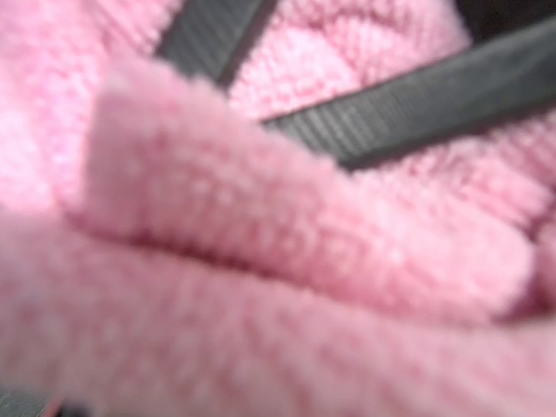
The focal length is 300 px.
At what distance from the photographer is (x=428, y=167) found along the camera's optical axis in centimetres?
5.2

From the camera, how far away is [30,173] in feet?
0.16

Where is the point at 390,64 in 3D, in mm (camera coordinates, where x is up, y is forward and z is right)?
(25, 54, 21)

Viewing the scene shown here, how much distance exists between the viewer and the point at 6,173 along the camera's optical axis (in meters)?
0.05

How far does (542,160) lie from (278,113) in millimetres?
45

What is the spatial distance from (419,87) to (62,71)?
6.0 cm

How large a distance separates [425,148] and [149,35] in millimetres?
51

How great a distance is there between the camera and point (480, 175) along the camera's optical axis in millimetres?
51

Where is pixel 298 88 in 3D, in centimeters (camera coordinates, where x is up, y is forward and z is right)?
(2.0, 5.2, 0.4)

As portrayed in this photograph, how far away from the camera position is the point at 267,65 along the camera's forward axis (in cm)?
5.2

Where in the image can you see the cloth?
[263, 229]

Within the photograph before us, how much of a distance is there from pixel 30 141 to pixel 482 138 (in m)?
0.08

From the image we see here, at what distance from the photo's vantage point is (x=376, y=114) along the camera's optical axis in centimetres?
5.1

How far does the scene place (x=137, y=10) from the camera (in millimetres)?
49

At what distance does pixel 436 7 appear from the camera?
2.21 inches
